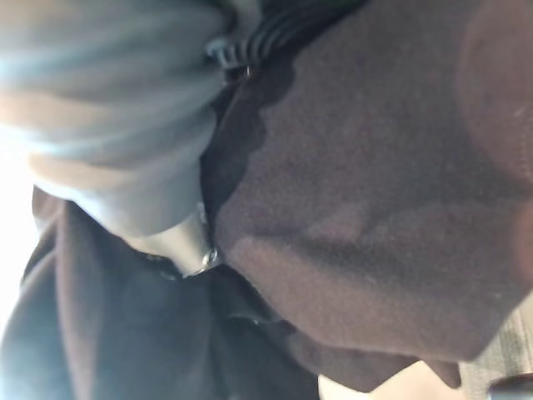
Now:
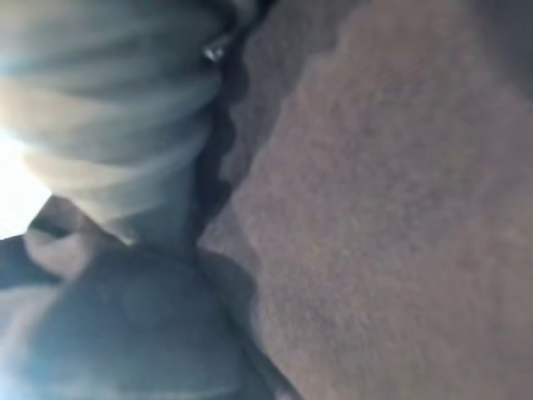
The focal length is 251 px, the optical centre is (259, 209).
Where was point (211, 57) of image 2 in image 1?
on the gripper
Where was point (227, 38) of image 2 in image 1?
on the gripper
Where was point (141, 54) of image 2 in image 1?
on the gripper
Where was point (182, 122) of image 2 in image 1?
on the gripper
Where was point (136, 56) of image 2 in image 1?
on the gripper
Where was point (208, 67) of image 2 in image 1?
on the gripper
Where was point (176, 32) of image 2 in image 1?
on the gripper
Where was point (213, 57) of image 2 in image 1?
on the gripper
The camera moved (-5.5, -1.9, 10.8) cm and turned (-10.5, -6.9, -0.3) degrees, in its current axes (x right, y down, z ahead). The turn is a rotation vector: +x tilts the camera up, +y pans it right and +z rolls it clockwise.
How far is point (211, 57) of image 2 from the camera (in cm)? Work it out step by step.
In image 1: it moves with the camera, so can't triangulate
Estimated depth ≈ 6.6 cm
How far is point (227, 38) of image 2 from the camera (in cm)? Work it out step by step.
In image 1: it moves with the camera, so can't triangulate
Estimated depth ≈ 6.7 cm
